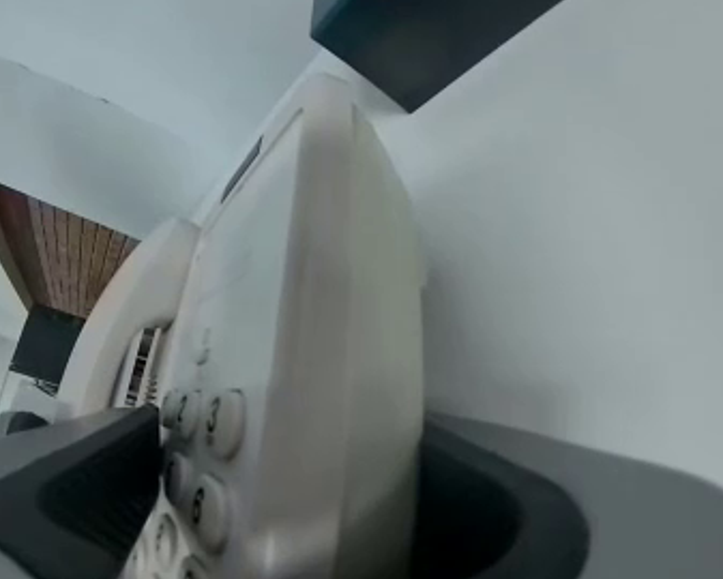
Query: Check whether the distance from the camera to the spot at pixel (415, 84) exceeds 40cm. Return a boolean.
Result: False
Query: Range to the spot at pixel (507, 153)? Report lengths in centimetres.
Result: 12.3cm.
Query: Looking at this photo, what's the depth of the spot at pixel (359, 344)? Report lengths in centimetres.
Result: 6.5cm.
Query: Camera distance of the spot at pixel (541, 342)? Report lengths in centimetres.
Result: 10.2cm.
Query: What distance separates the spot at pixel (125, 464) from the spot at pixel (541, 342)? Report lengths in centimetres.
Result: 12.1cm.
